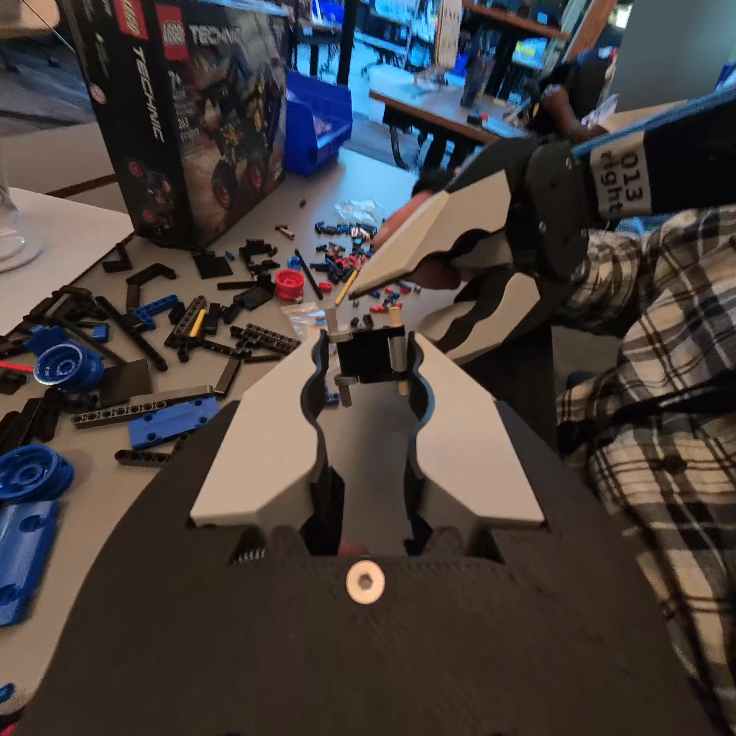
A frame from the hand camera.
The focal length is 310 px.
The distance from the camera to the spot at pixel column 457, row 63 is 485.4 centimetres.
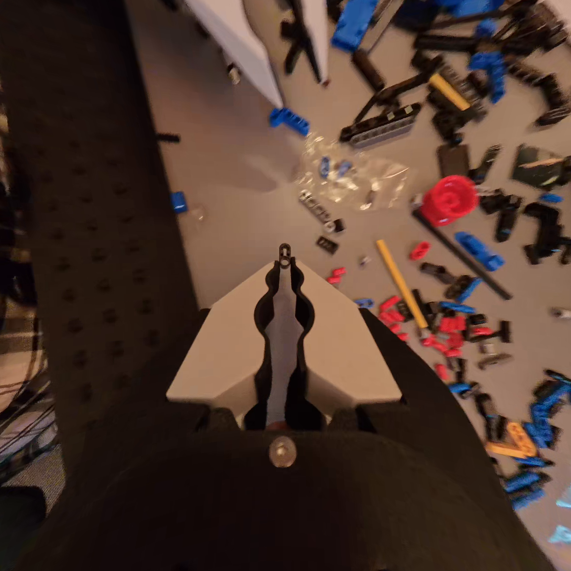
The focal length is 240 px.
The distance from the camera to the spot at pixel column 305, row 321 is 10.6 centimetres.
